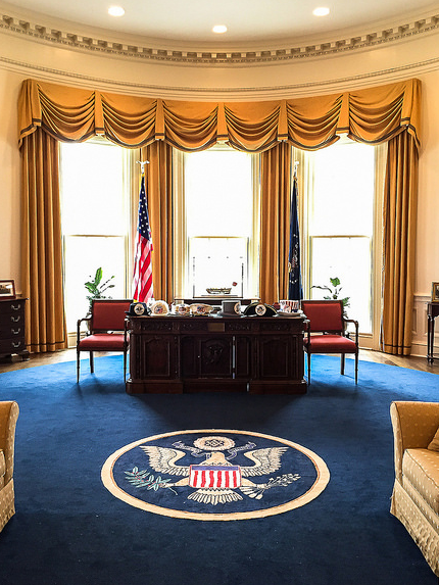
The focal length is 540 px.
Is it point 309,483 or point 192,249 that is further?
point 192,249

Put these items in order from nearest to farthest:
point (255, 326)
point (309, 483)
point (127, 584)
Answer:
point (127, 584), point (309, 483), point (255, 326)

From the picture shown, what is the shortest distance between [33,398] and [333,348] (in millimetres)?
3174

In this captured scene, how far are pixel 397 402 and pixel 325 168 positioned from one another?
5.92 metres

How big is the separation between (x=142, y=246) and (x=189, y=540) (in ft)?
17.1

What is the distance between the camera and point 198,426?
14.7 feet

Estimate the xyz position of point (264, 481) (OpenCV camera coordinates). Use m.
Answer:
(0.29, 1.20, 3.43)

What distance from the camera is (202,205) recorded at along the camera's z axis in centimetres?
850

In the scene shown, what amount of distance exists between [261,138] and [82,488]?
610 cm

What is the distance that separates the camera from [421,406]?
294 centimetres

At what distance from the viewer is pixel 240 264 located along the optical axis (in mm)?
8566

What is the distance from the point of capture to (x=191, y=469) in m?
3.61

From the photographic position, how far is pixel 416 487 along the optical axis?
2658 mm

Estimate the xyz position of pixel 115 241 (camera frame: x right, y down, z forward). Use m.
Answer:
(-1.62, -0.80, 8.33)

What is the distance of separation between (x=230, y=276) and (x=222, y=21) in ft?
12.1

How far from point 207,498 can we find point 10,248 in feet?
17.5

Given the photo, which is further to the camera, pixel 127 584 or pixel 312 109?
pixel 312 109

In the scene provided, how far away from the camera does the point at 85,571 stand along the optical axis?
245cm

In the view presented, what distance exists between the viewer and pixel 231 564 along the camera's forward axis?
2.51 metres

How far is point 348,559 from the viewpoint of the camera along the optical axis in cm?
256

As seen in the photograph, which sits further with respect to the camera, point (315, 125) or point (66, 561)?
point (315, 125)

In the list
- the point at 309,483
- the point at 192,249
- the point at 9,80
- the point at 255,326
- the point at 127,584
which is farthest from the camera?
the point at 192,249

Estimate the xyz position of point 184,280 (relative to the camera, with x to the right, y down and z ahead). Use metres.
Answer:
(-0.56, -0.20, 8.53)
